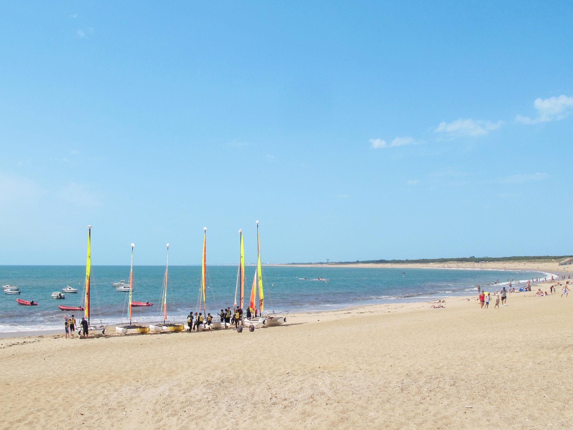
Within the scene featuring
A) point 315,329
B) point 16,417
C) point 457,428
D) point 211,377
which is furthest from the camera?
point 315,329

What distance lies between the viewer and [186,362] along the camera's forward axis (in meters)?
14.0

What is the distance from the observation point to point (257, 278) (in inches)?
1056

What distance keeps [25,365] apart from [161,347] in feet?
17.1

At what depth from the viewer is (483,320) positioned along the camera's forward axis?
71.6 feet

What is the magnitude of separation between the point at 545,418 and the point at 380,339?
935cm

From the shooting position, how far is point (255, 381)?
11.2 m

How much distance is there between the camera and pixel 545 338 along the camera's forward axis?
14.9 meters

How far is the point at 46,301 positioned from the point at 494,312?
54.4 metres

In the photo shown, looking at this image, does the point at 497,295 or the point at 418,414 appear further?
the point at 497,295

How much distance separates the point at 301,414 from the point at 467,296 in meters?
44.3

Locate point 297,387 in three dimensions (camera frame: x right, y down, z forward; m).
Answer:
(0.29, 4.59, 10.41)

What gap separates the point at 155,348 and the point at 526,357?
49.0ft

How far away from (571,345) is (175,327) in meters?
19.8

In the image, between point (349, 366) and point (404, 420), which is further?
point (349, 366)

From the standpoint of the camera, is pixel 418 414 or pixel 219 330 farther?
pixel 219 330

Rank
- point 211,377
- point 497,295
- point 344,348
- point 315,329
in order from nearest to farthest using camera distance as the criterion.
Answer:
1. point 211,377
2. point 344,348
3. point 315,329
4. point 497,295

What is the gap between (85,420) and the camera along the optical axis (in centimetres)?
891

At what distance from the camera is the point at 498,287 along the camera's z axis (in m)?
63.3

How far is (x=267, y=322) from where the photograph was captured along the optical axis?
2457 centimetres

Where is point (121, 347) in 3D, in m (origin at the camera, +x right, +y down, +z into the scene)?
(-7.90, 6.38, 18.87)

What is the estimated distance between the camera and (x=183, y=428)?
325 inches

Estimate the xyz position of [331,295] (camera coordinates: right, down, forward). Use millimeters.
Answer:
(6599, 12057, 57868)
